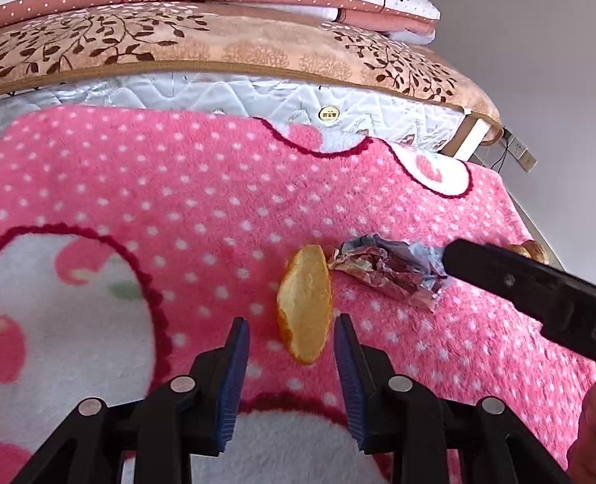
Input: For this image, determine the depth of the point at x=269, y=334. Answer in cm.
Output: 15.0 centimeters
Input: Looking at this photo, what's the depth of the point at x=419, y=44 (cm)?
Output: 80.7 centimeters
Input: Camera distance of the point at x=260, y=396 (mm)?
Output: 129 millimeters
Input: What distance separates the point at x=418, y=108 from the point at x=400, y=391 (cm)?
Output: 69.4 centimeters
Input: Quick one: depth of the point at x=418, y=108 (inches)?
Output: 24.7 inches
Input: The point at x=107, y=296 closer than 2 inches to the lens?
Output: No
